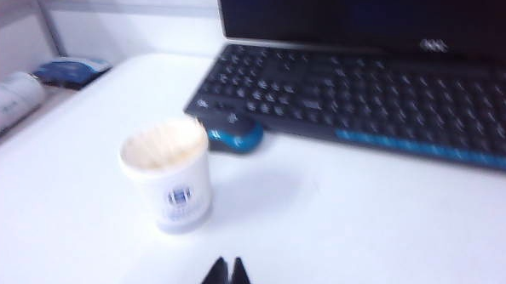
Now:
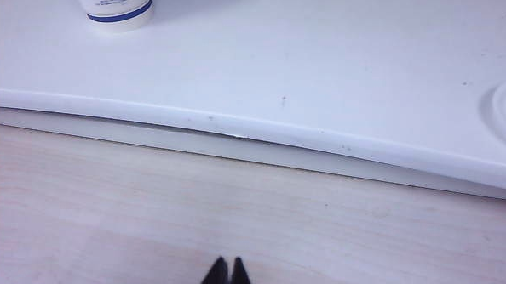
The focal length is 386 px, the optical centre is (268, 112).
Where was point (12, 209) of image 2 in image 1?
out of view
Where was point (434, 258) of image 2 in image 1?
out of view
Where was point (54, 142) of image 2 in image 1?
out of view
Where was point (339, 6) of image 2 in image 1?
[388, 224]
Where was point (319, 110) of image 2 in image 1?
out of view
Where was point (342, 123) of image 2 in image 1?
out of view
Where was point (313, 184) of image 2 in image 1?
out of view
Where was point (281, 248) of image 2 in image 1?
out of view
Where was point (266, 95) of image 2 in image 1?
out of view
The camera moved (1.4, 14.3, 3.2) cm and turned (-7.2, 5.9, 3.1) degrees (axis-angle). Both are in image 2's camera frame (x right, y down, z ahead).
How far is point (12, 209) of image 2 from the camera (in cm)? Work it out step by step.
In image 1: out of view, so can't triangulate
Estimated depth ~ 27.6 cm
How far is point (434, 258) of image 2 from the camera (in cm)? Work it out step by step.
In image 1: out of view, so can't triangulate
Estimated depth ~ 23.4 cm
